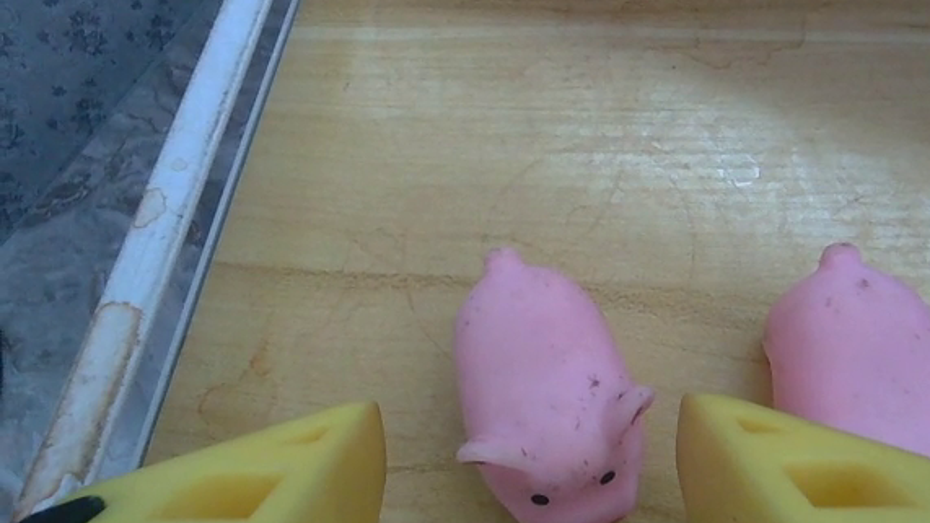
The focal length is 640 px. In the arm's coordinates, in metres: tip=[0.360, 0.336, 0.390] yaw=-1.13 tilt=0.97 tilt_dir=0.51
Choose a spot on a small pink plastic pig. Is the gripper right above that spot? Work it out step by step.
Small pink plastic pig: at (551, 401)
Spot straight below the gripper: (535, 434)
Error right in the image ≈ 0.003 m
Error up in the image ≈ 0.004 m
Image right, in the arm's axes = (cos(yaw), sin(yaw)) = (cos(-1.13), sin(-1.13)) = (0.427, -0.904)
Image up, in the arm's axes = (-sin(yaw), cos(yaw)) = (0.904, 0.427)
Move = error right * image right + error up * image up = 0.003 * (0.427, -0.904) + 0.004 * (0.904, 0.427) = (0.005, -0.001) m
Goal = tip + move = (0.360, 0.336) + (0.005, -0.001) = (0.365, 0.335) m
Distance to move = sqrt(0.005^2 + (-0.001)^2) = 0.005 m
Lined up (within 0.02 m)? 0.005 < 0.02, so yes
